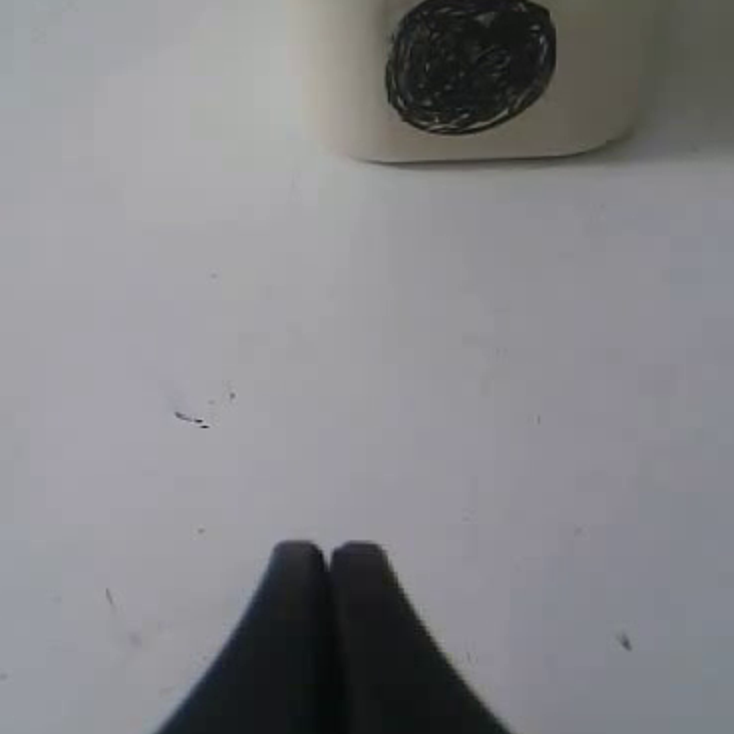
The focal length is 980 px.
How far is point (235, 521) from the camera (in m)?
0.272
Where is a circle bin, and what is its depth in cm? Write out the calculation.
Position in the image: (479, 57)
Edges: (293, 39), (657, 39)
Size in the image = 657 - 293 = 364 px
Physical size ≈ 13.5 cm
Depth = focal length * physical size / size in the image = 980 * 13.5 / 364 = 36.3 cm
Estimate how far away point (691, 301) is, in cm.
33.6
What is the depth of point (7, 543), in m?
0.271
